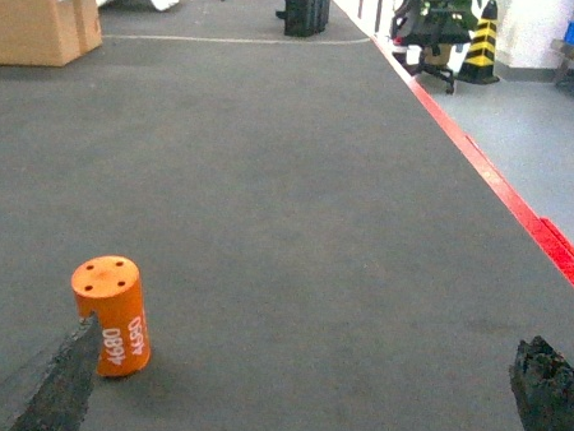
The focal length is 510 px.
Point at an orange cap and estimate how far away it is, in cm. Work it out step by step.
Position in the image: (112, 315)
Edge pixels: (99, 257), (131, 374)
Size in pixels = sqrt((131 - 99)^2 + (374 - 257)^2) = 121 px
Real size ≈ 8.8 cm
Depth = focal length * real size / size in pixels = 510 * 8.8 / 121 = 37.1 cm
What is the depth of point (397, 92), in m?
1.03
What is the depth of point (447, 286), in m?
0.48
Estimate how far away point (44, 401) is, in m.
0.08
